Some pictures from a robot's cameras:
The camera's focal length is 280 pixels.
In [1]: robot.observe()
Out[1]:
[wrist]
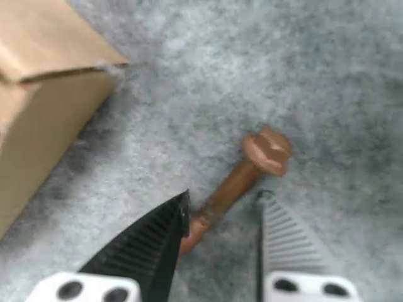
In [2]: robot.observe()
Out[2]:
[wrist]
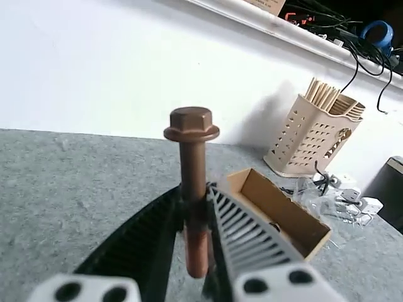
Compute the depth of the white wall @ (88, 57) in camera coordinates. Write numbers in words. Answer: thirty-nine centimetres
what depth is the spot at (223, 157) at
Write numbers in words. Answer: fifty-seven centimetres
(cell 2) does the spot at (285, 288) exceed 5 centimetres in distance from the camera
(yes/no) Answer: yes
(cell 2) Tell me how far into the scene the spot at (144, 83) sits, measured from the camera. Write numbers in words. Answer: forty-five centimetres
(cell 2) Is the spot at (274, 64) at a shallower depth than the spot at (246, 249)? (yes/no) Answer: no
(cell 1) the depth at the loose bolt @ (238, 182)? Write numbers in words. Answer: ten centimetres
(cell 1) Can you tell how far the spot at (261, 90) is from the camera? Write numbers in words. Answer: nine centimetres
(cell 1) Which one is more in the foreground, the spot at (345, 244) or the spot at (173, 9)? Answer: the spot at (173, 9)
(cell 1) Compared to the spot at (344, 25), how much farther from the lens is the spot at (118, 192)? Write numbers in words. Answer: three centimetres
